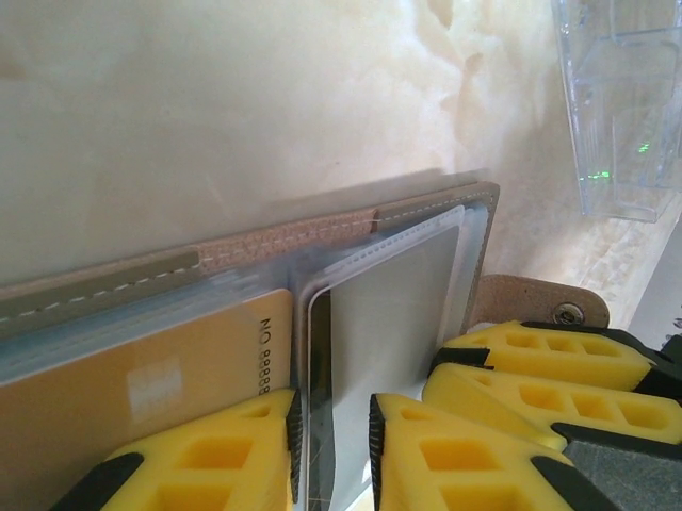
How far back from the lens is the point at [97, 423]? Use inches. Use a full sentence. The camera is separated from the point at [97, 423] by 2.6 in.
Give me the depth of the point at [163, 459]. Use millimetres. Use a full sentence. Along the camera's viewing axis, the point at [163, 459] is 62 mm out.
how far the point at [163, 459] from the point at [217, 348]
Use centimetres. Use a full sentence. In the real scene, the point at [163, 459] and the point at [217, 348] are separated by 2.1 cm, point to point.
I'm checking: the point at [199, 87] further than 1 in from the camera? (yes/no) yes
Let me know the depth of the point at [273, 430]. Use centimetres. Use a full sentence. Looking through the camera, the point at [273, 430] is about 7.1 cm away.
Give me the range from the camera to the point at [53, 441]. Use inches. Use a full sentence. The point at [53, 441] lies at roughly 2.5 in from the camera.
